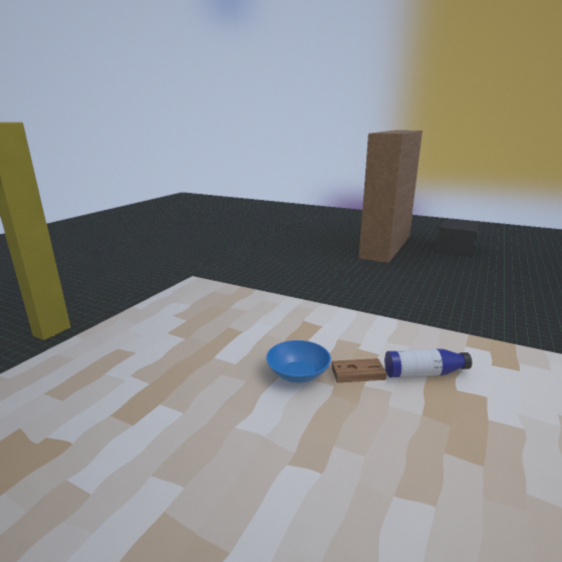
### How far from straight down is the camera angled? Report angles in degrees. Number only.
68

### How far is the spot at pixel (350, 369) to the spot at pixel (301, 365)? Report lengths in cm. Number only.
9

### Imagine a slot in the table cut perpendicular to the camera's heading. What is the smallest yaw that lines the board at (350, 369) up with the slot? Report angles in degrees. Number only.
5

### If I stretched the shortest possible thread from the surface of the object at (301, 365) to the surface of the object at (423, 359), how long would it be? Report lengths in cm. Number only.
10

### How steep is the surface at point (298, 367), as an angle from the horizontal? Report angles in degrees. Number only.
0

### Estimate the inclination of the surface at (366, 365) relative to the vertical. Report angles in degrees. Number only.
88

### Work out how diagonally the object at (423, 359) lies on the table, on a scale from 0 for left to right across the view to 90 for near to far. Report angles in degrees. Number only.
4

